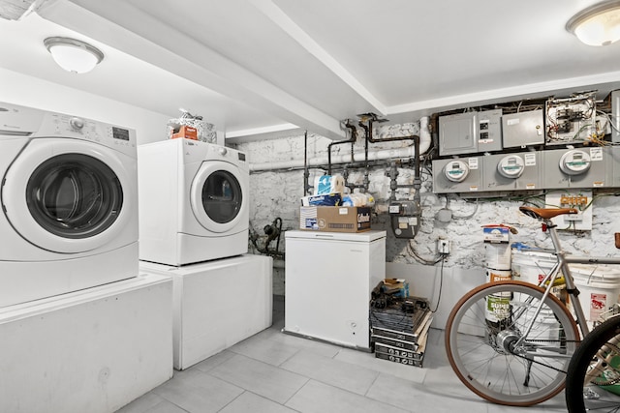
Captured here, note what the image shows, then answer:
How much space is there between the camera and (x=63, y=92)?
2688 mm

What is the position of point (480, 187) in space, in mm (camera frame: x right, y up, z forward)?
(1577, 180, 2775)

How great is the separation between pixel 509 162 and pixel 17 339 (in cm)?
347

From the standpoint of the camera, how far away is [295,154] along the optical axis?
4.00m

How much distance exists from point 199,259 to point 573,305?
101 inches

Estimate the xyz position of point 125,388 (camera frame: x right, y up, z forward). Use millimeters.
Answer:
(-1085, -1071, 1760)

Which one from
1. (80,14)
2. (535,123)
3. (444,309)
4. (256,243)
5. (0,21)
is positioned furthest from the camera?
(256,243)

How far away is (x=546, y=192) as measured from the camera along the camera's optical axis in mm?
2658

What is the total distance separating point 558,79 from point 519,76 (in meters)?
0.35

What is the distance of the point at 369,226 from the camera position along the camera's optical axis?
2.95 m

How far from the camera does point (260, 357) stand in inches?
93.4

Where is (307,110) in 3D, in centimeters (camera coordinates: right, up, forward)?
(-2, 89, 278)

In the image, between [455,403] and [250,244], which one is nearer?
[455,403]

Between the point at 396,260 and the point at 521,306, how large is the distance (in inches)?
57.2

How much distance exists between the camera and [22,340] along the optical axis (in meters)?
1.37

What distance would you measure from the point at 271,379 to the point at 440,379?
1173mm

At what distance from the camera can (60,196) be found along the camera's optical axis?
5.43 feet

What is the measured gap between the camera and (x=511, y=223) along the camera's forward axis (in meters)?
2.82

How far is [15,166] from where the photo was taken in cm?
143

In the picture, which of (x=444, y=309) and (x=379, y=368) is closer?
(x=379, y=368)

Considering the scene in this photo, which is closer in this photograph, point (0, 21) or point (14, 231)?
point (14, 231)

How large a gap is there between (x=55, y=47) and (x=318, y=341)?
9.56ft

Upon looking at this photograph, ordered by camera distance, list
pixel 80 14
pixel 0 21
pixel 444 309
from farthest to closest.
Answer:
pixel 444 309
pixel 0 21
pixel 80 14
